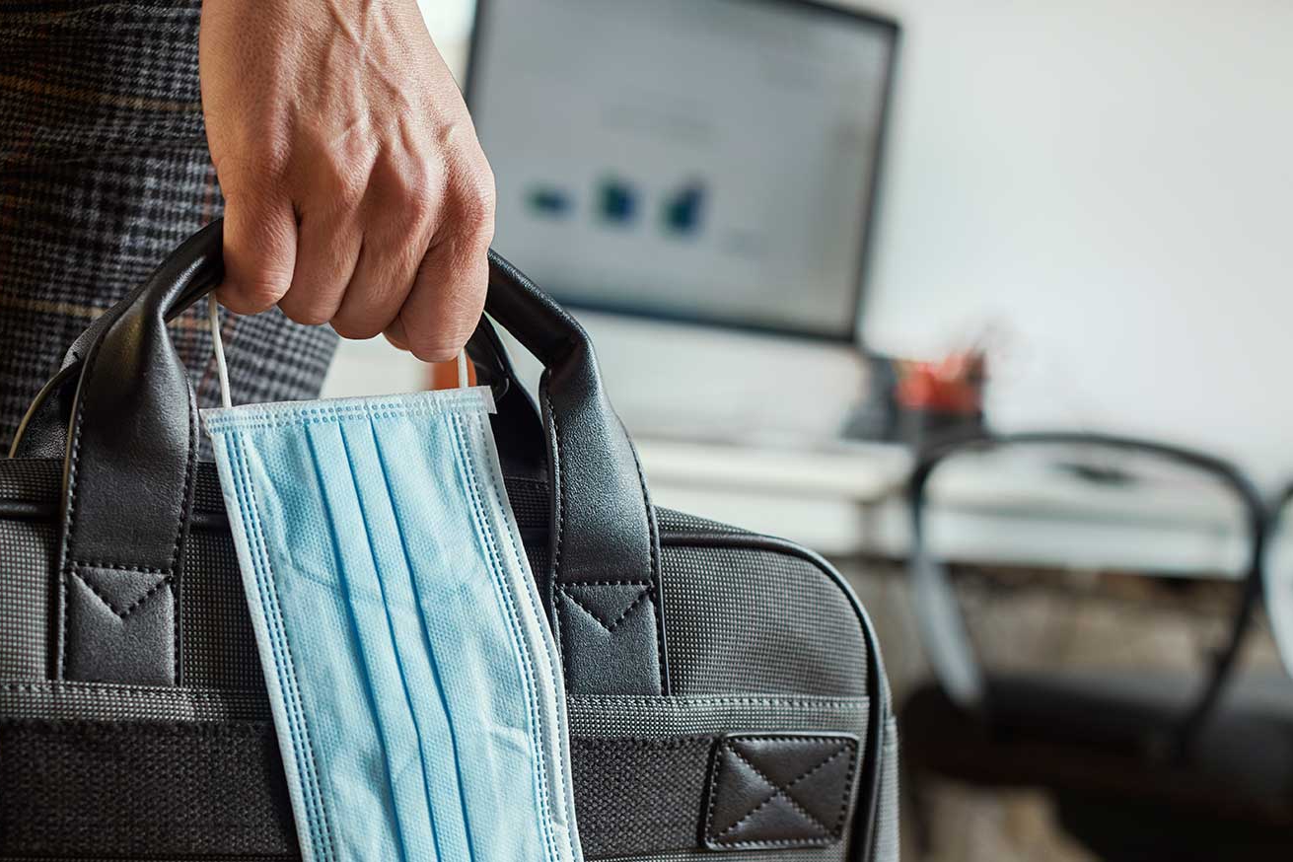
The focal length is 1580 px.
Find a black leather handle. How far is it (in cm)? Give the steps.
Pixel: (160, 449)
Edges: (31, 407), (646, 490)
Size in pixels = sqrt((646 - 31)^2 + (490 - 407)^2) = 621 px
Real size: about 20.1 cm
Depth = focal length * real size / size in pixels = 1580 * 20.1 / 621 = 51.1 cm
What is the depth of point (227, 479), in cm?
53.0
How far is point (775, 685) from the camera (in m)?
0.587
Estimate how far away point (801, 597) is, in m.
0.594
